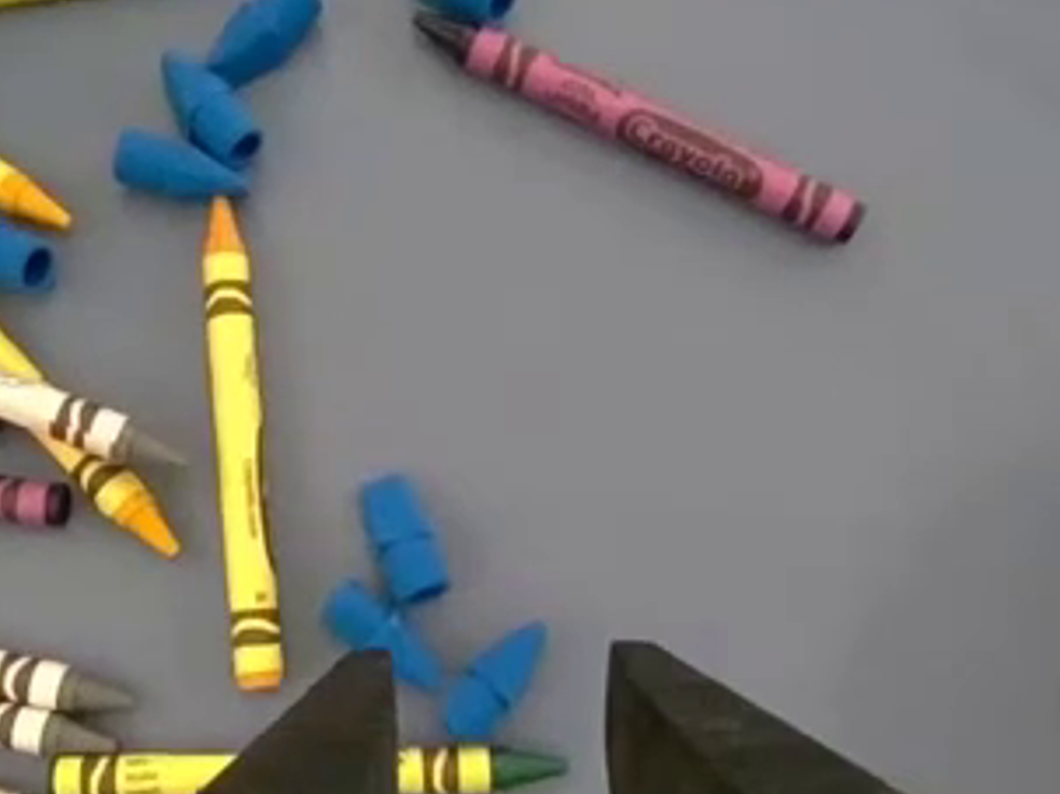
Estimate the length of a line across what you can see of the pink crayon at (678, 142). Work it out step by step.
Real size ≈ 9.1 cm
Edges: (414, 18), (857, 227)
Size in pixels = √((857 - 414)² + (227 - 18)²) = 490 px
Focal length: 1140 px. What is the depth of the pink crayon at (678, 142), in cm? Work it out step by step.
Distance = focal length · real size / size in pixels = 1140 · 9.1 / 490 = 21.2 cm
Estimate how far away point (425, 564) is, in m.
0.203
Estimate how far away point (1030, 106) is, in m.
0.217
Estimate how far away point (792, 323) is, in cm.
21.3
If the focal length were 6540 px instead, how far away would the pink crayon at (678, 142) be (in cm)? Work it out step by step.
Distance = focal length · real size / size in pixels = 6540 · 9.1 / 490 = 121.5 cm
